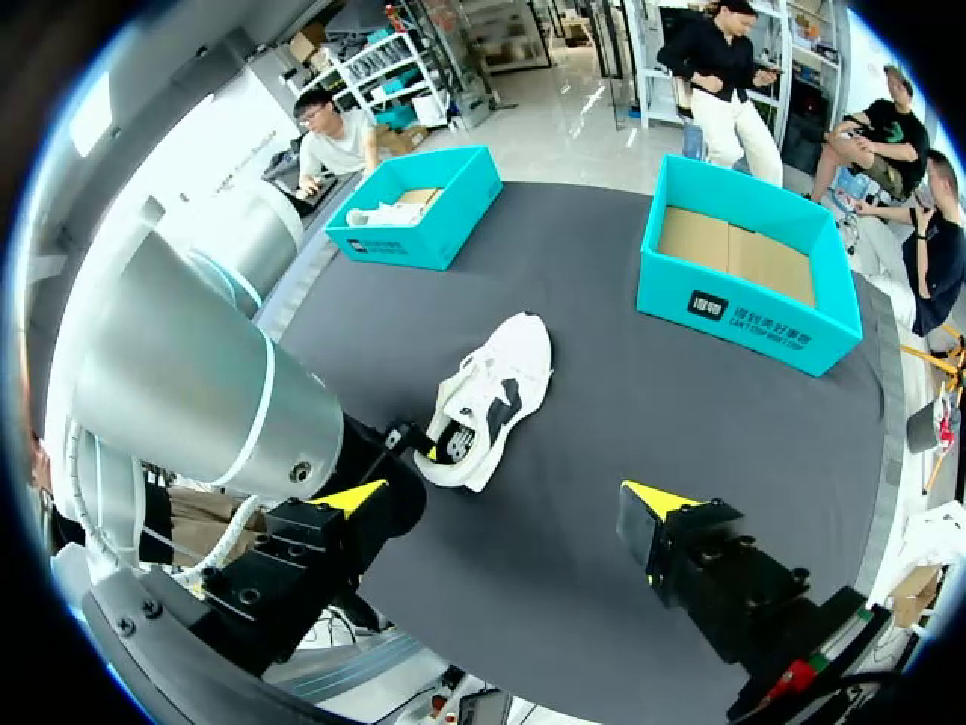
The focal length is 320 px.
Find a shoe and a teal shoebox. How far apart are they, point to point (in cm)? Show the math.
Shoe: pixel (501, 384), depth ≈ 43.5 cm
Teal shoebox: pixel (732, 240), depth ≈ 47.8 cm
Difference across the image ≈ 53.8 cm
Depth difference = 47.8 - 43.5 = 4.3 cm
Distance = √(difference across the image² + depth difference²) = √(53.8² + 4.3²) = 54.0 cm
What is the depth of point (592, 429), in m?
0.439
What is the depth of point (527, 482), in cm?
43.6
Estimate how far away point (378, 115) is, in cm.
269.9
